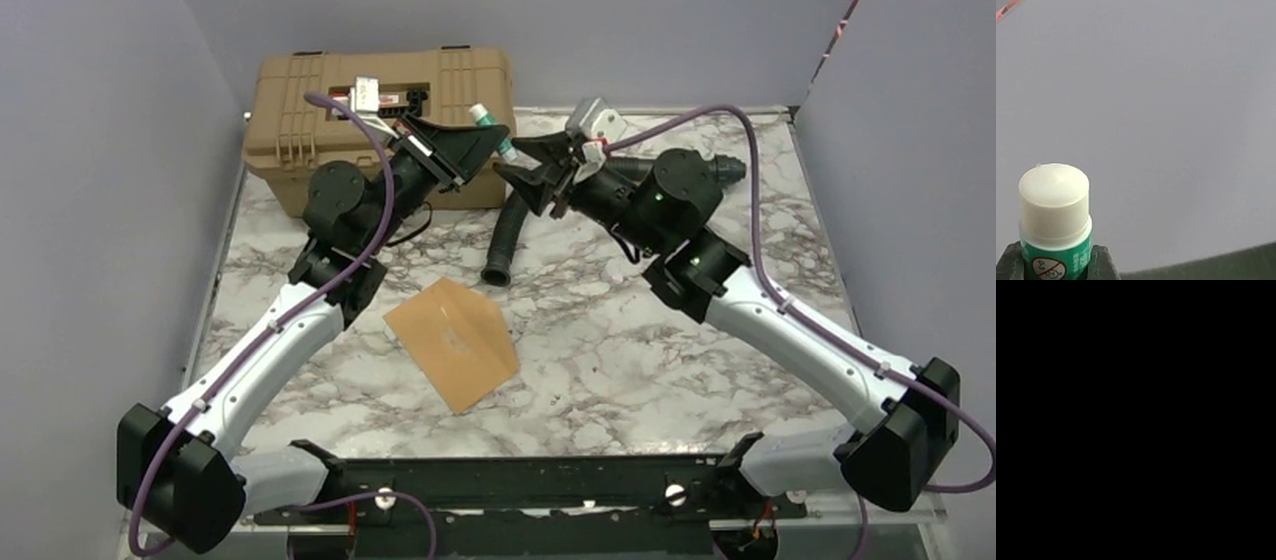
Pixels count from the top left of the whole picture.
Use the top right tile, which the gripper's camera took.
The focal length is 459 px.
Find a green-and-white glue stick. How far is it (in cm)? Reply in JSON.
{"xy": [1053, 218], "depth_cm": 11.3}
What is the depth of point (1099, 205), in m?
0.80
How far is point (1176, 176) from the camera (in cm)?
75.6
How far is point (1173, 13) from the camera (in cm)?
74.7
